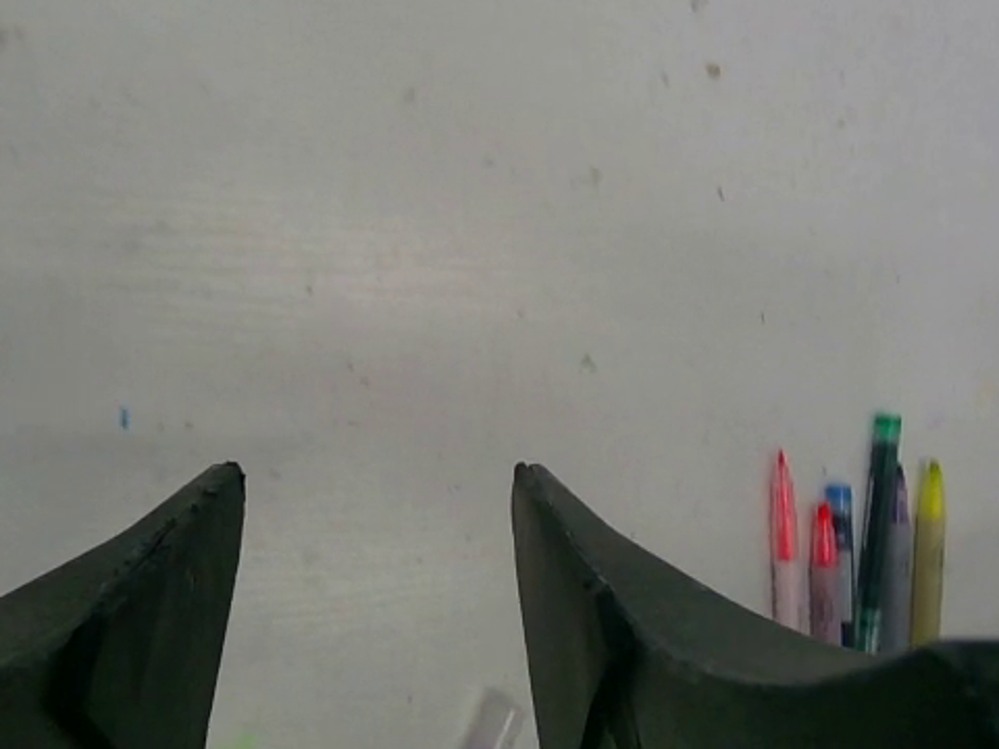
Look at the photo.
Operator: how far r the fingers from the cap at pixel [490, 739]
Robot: 18.3 cm
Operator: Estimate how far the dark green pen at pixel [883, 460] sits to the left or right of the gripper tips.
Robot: 20.7 cm right
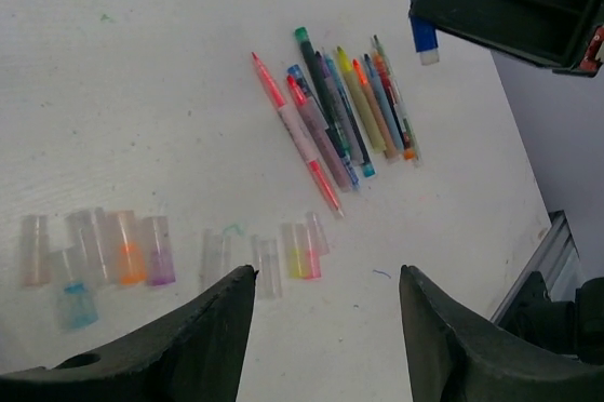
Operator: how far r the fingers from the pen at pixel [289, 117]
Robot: 20.2 cm
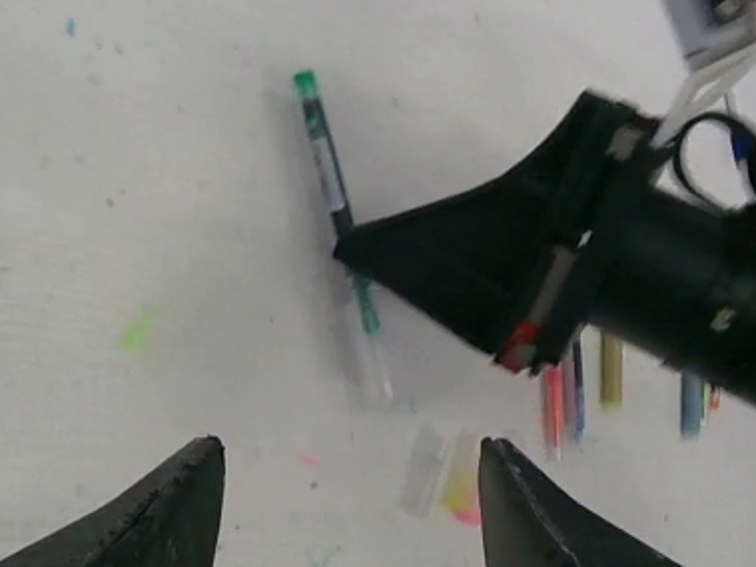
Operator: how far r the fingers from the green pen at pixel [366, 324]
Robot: 21.8 cm
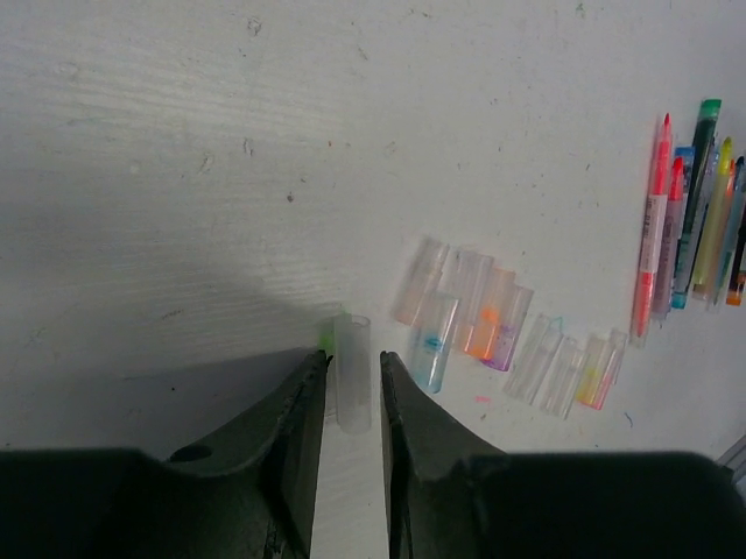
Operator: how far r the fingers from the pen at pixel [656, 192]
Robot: 22.3 cm
